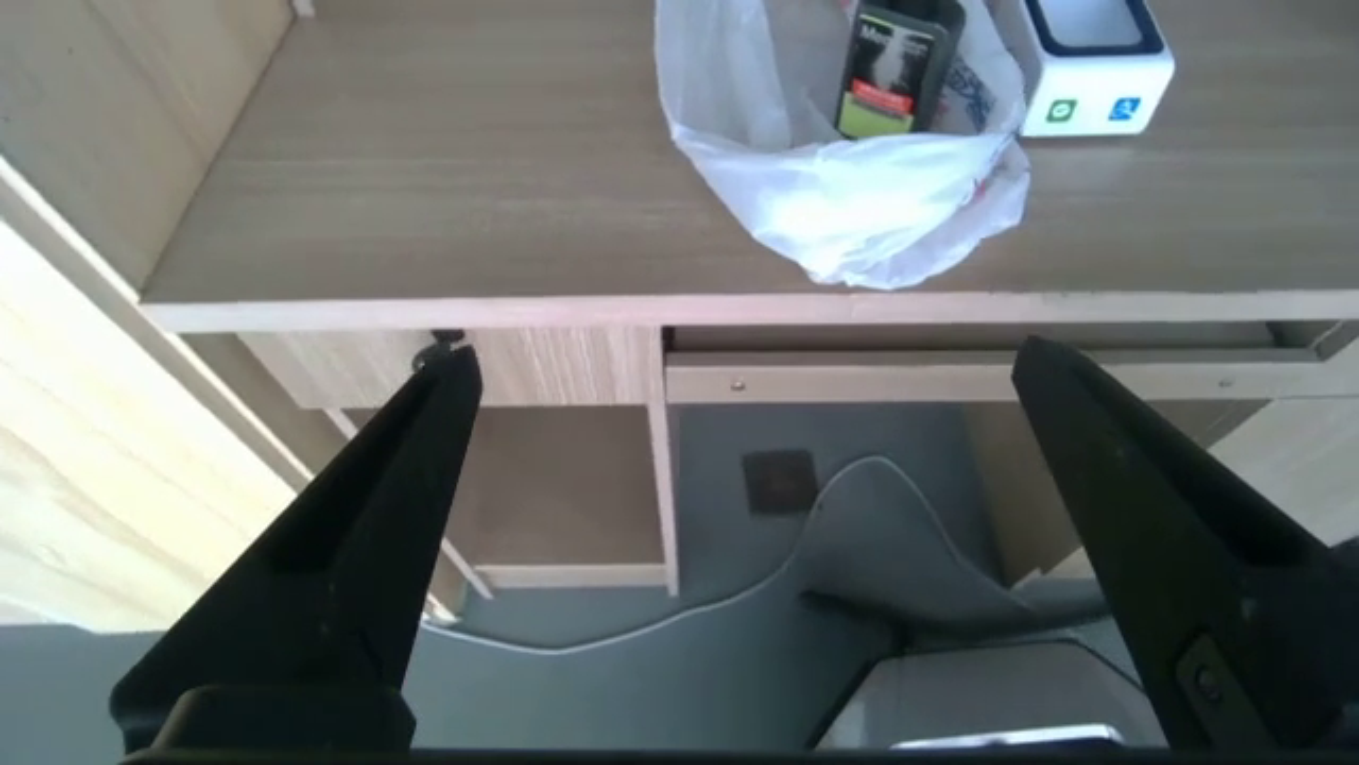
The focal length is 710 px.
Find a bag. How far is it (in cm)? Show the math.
Position in the image: (875, 209)
Opposite edges: (678, 144), (1016, 144)
Span in the image = 1016 - 678 = 338 px
True span ≈ 19.2 cm
Depth = focal length × true span / span in the image = 710 × 19.2 / 338 = 40.3 cm
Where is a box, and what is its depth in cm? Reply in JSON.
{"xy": [1088, 45], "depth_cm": 46.3}
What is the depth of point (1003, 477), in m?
1.02
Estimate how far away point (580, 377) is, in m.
0.51
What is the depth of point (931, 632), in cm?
100.2
